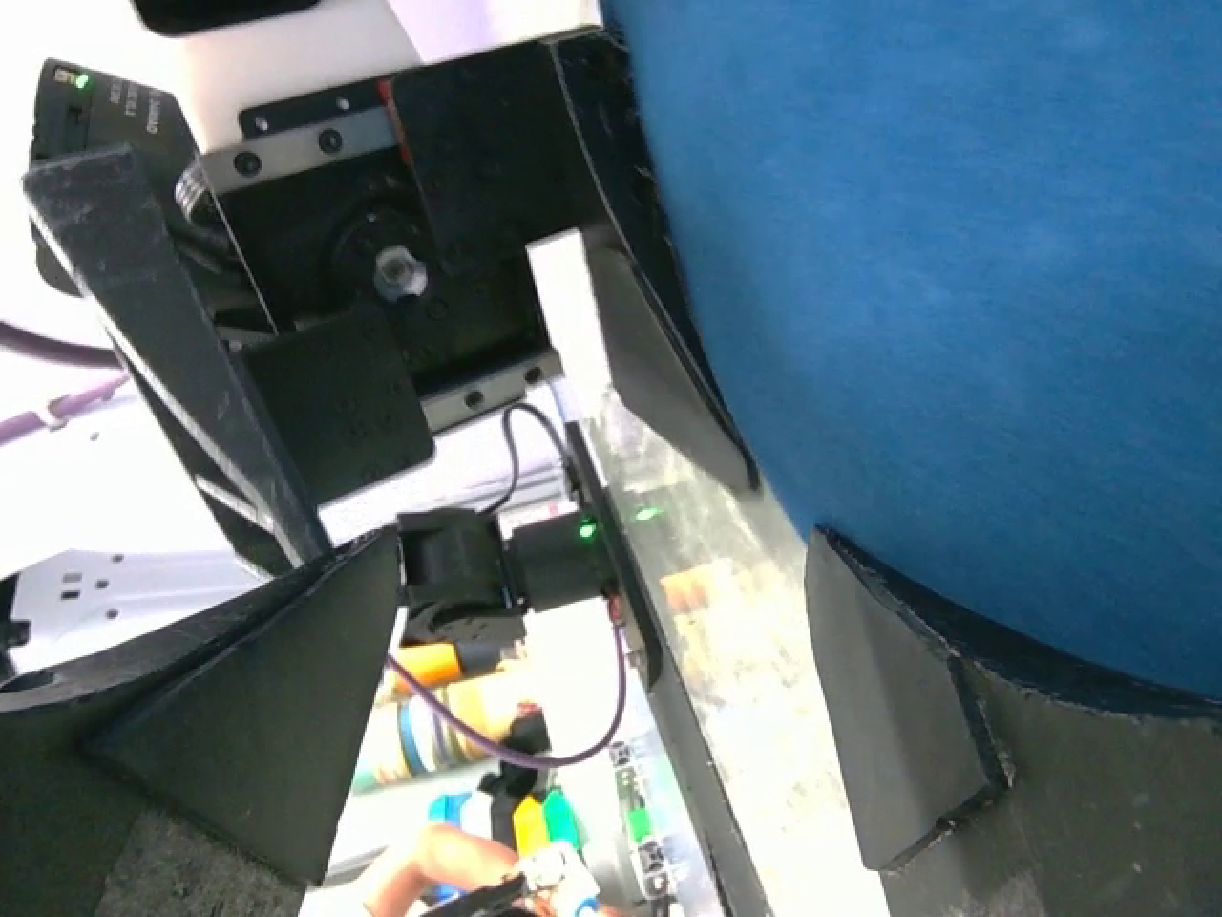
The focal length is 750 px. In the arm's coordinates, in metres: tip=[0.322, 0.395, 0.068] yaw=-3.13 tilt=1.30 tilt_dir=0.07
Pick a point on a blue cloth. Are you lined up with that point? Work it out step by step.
Blue cloth: at (944, 209)
Spot straight below the gripper: (801, 498)
Gap right in the picture ≈ 0.007 m
Gap up in the picture ≈ 0.073 m
Picture right, in the arm's axes = (cos(yaw), sin(yaw)) = (cos(-3.13), sin(-3.13)) = (-1.000, -0.012)
Picture up, in the arm's axes = (-sin(yaw), cos(yaw)) = (0.012, -1.000)
Move = gap right * picture right + gap up * picture up = 0.007 * (-1.000, -0.012) + 0.073 * (0.012, -1.000) = (-0.006, -0.073) m
Target = tip + move = (0.322, 0.395) + (-0.006, -0.073) = (0.316, 0.322) m
Distance to move = sqrt((-0.006)^2 + (-0.073)^2) = 0.073 m
Lined up (within 0.02 m)? 0.073 >= 0.02, so no
